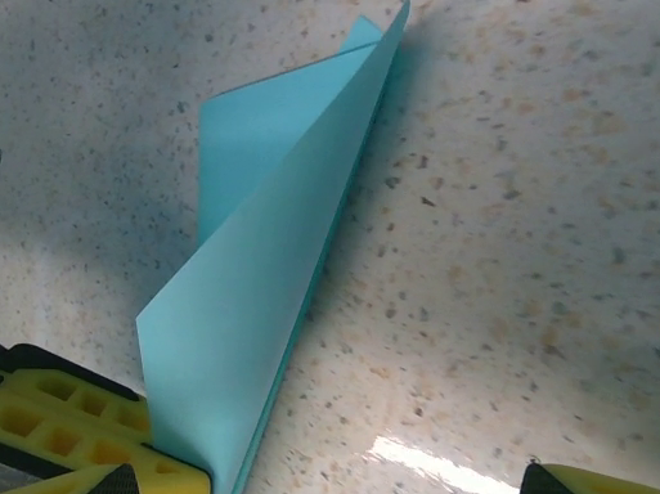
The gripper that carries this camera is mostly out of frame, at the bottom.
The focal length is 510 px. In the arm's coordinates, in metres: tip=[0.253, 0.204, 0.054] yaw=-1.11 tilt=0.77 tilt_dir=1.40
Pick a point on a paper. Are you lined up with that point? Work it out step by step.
Paper: pixel (283, 137)
Spot straight below the gripper: (439, 431)
Gap right in the picture ≈ -0.051 m
Gap up in the picture ≈ 0.084 m
Picture right, in the arm's axes = (cos(yaw), sin(yaw)) = (cos(-1.11), sin(-1.11)) = (0.445, -0.896)
Picture up, in the arm's axes = (-sin(yaw), cos(yaw)) = (0.896, 0.445)
Move = gap right × picture right + gap up × picture up = -0.051 × (0.445, -0.896) + 0.084 × (0.896, 0.445) = (0.053, 0.083) m
New position = tip + move = (0.253, 0.204) + (0.053, 0.083) = (0.306, 0.287) m
Distance to move = √(0.053² + 0.083²) = 0.098 m
Lined up (within 0.02 m)? 0.098 ≥ 0.02, so no
